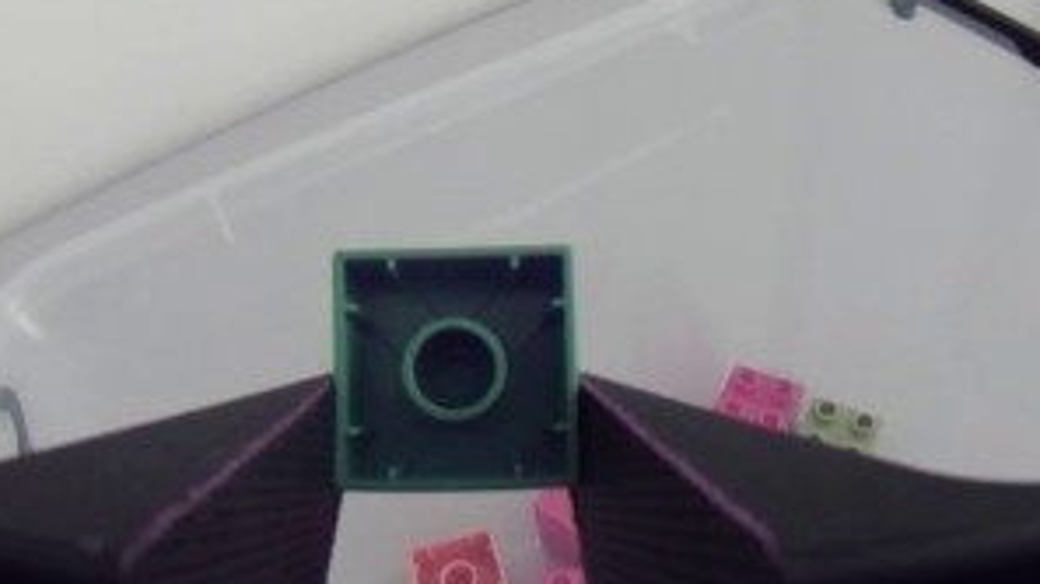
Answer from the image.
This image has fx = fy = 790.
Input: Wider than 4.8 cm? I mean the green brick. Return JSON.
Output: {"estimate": false}
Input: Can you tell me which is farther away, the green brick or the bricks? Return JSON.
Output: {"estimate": "bricks"}
